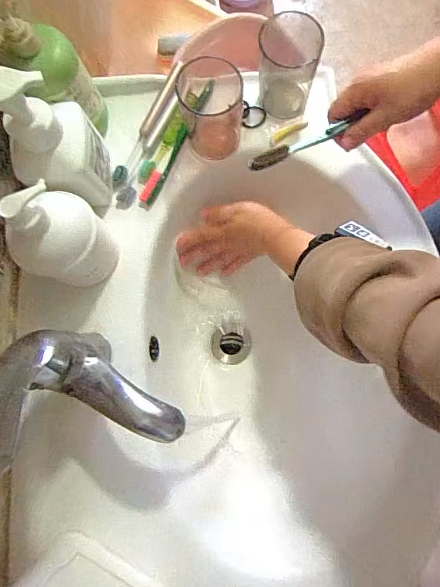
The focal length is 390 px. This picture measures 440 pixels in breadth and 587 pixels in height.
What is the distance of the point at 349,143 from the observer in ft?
1.184

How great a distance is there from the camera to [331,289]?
32.6cm

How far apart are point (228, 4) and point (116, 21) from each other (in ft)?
2.586

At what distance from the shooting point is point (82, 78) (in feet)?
1.304

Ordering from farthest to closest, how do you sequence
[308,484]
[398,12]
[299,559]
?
[398,12] → [308,484] → [299,559]

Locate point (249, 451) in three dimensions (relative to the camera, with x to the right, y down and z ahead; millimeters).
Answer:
(40, 198, 518)

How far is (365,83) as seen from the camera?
33.1 centimetres

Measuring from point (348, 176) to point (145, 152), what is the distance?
0.243 m

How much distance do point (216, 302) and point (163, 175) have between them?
195 millimetres

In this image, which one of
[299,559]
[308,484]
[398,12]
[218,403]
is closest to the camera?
[299,559]

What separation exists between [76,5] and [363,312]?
736 millimetres

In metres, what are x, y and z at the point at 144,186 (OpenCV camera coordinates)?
(-0.088, -0.127, 0.462)

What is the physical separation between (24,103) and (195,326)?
33.4 centimetres

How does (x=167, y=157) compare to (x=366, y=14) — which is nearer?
(x=167, y=157)

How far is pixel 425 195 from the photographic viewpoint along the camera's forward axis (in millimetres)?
931

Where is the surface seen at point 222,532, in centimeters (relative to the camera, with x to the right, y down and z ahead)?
(0.5, 25.5, 45.1)

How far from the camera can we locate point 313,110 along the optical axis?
17.91 inches

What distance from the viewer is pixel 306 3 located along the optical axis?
127.3 centimetres

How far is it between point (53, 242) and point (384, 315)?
28.4cm

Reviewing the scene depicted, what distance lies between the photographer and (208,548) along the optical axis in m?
0.438

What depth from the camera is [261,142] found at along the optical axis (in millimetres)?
465

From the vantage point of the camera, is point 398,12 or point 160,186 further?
point 398,12
